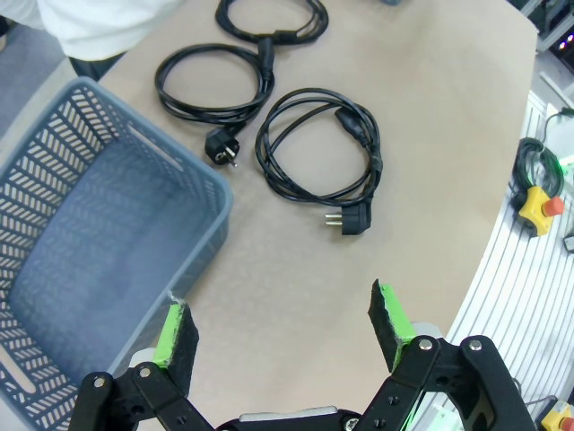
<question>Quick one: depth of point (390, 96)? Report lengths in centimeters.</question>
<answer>Somewhere near 43.4cm.</answer>
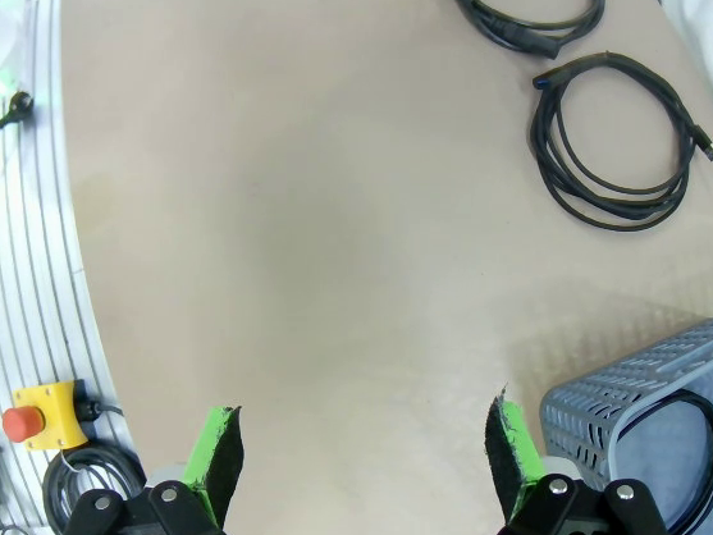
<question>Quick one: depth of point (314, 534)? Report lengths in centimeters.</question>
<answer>Somewhere near 31.0cm.</answer>
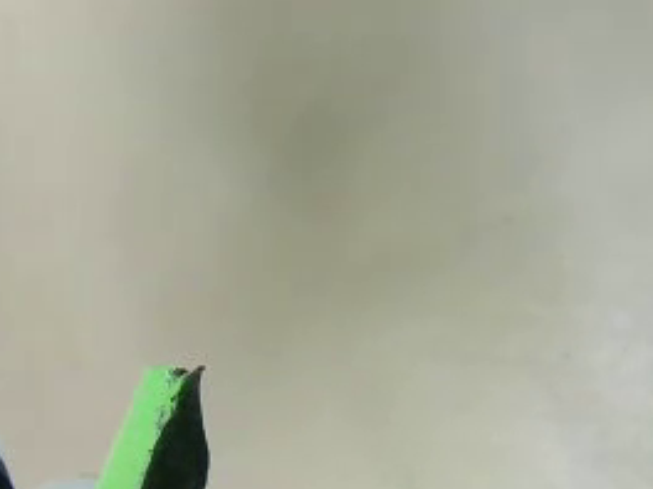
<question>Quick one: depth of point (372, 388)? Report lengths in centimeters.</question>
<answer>Somewhere near 33.3cm.</answer>
